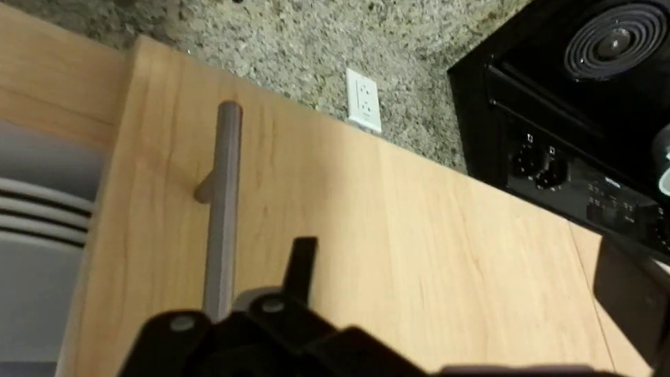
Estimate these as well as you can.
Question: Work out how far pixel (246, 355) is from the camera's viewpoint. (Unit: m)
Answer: 0.112 meters.

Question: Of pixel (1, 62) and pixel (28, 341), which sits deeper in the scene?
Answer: Pixel (28, 341).

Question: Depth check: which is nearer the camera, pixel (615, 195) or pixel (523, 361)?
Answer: Pixel (523, 361).

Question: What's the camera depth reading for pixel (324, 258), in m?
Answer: 0.267 meters.

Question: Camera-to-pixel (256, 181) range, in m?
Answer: 0.265 meters.

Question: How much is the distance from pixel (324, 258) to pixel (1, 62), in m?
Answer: 0.181 meters.

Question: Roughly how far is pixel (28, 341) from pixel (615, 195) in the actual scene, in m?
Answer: 1.113 meters.

